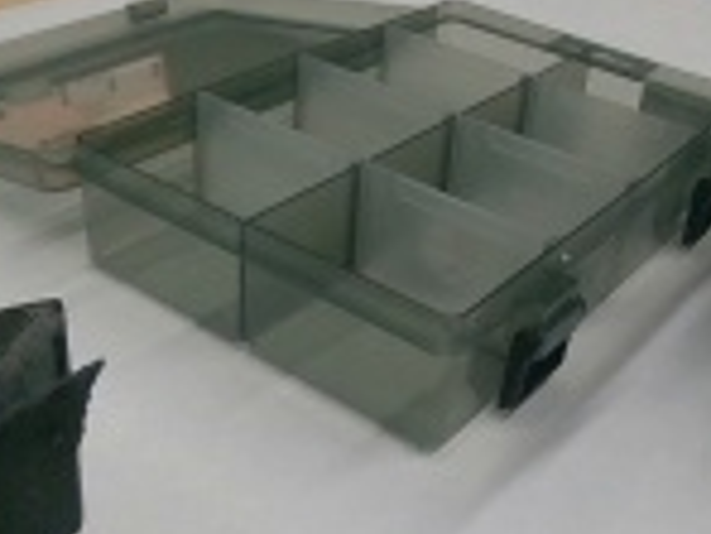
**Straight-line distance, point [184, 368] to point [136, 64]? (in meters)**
0.199 m

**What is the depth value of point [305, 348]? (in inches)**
10.6 in

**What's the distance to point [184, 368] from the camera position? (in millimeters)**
278 mm

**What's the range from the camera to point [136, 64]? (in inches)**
17.2 in

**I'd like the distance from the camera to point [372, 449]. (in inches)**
10.1 in

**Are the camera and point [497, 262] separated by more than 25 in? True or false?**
false

